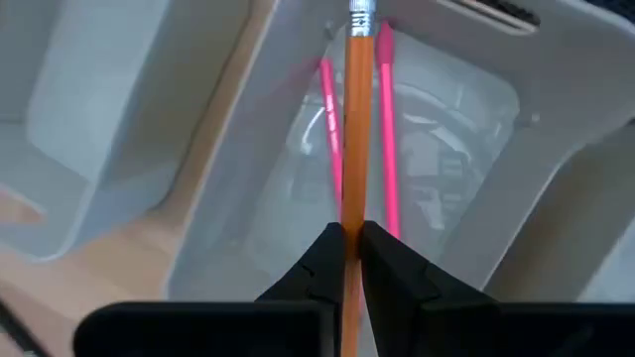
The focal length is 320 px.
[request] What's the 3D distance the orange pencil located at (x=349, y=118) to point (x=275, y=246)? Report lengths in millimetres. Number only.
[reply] 158
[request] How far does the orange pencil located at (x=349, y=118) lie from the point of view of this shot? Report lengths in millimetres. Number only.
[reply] 81
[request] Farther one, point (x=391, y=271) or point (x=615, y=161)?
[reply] point (x=615, y=161)
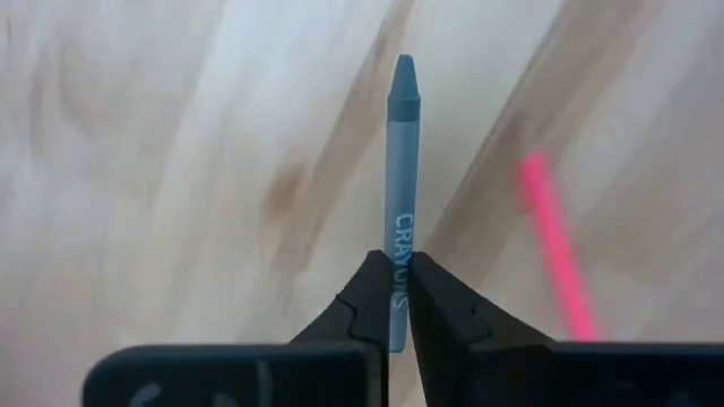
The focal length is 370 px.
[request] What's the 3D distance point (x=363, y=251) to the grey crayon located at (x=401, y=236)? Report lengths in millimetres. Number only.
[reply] 40
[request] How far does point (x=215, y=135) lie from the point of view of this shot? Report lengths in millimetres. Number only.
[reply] 122
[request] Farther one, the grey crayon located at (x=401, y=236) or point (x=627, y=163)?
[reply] point (x=627, y=163)
